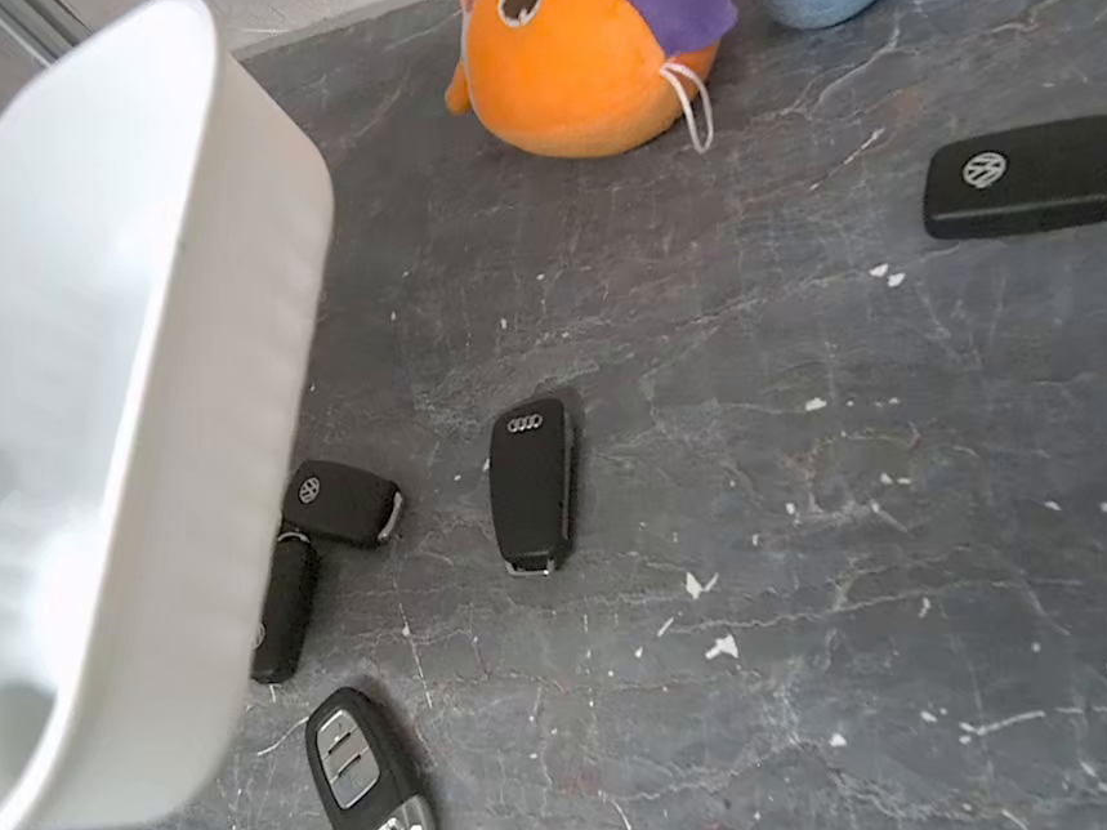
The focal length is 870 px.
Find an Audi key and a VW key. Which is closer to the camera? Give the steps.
Audi key: pixel (373, 788), depth ≈ 34.0 cm
VW key: pixel (1038, 178), depth ≈ 28.8 cm
Depths: 28.8 < 34.0
Closer: VW key
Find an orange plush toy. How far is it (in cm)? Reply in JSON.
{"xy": [597, 1], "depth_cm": 33.1}
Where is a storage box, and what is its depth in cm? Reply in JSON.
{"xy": [217, 388], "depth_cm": 24.0}
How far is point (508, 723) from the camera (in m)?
0.34
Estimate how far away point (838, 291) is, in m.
0.33
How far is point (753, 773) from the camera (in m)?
0.28
